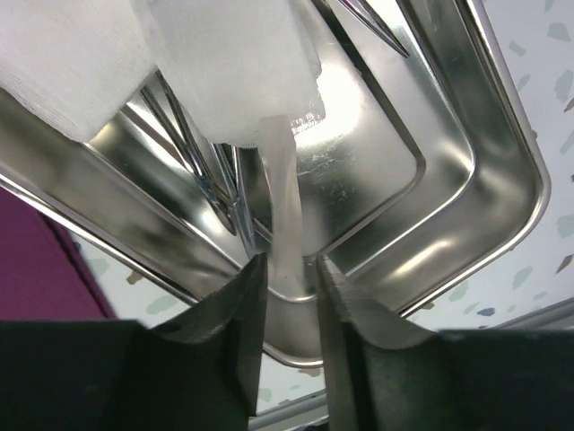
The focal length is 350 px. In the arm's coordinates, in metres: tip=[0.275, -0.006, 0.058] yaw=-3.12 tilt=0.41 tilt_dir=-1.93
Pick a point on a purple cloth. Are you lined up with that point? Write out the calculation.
Purple cloth: pixel (47, 280)
Going straight down, the gripper lands at: (284, 236)
Offset right in the image ≈ -0.127 m
Offset up in the image ≈ -0.032 m
Image right, in the arm's axes = (cos(yaw), sin(yaw)) = (cos(-3.12), sin(-3.12)) = (-1.000, -0.022)
Image up, in the arm's axes = (-sin(yaw), cos(yaw)) = (0.022, -1.000)
Move = offset right × image right + offset up × image up = -0.127 × (-1.000, -0.022) + (-0.032) × (0.022, -1.000) = (0.126, 0.035) m
Target = tip + move = (0.275, -0.006) + (0.126, 0.035) = (0.401, 0.029) m
Length of the move = √(0.126² + 0.035²) = 0.131 m
Lined up (within 0.02 m)? 0.131 ≥ 0.02, so no
